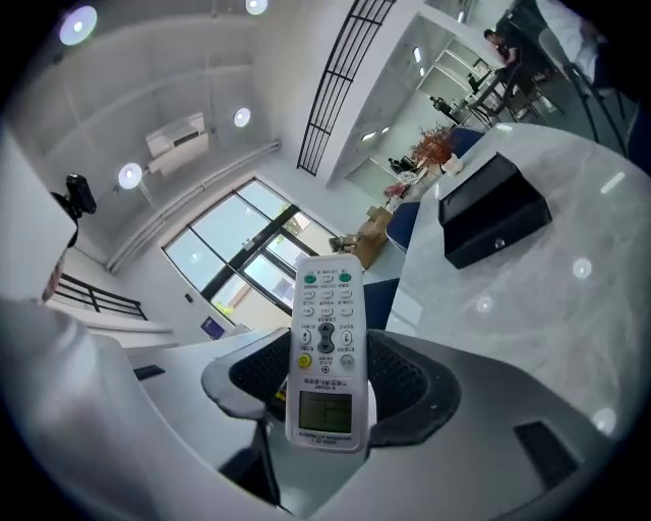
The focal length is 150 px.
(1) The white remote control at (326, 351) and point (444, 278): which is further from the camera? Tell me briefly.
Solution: It's point (444, 278).
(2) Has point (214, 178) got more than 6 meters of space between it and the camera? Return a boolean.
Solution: False
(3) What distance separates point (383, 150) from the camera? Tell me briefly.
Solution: Approximately 5.06 meters.
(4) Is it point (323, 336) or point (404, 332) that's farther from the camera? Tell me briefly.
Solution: I think point (404, 332).
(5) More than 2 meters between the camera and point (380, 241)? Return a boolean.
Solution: True
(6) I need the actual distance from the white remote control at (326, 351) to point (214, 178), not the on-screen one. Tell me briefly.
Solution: Close to 4.97 meters.
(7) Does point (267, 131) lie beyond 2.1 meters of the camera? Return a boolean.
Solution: True
